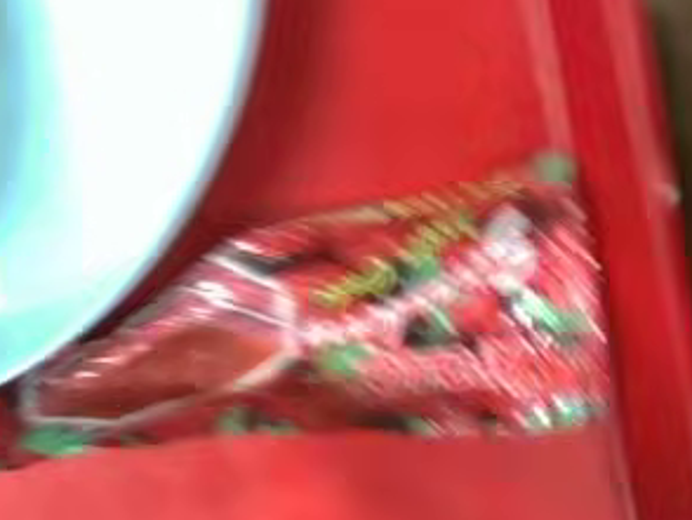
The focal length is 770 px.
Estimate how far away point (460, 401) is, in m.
0.168
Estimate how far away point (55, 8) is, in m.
0.161
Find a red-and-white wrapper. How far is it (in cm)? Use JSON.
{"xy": [330, 328], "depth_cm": 16.3}
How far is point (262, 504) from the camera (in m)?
0.174
